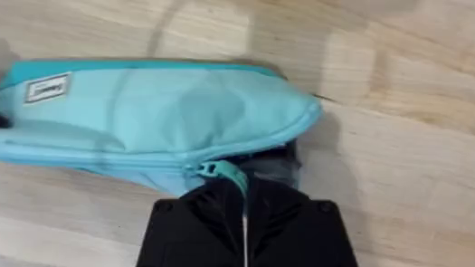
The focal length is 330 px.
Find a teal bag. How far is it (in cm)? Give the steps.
Position in the image: (134, 121)
Edges: (10, 121), (301, 133)
Size in the image = √((301 − 10)² + (133 − 121)²) = 291 px
Actual size ≈ 19.2 cm
Depth = focal length × actual size / size in the image = 330 × 19.2 / 291 = 21.8 cm
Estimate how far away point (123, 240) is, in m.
0.320
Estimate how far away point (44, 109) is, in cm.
21.9
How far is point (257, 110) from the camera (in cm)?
20.9
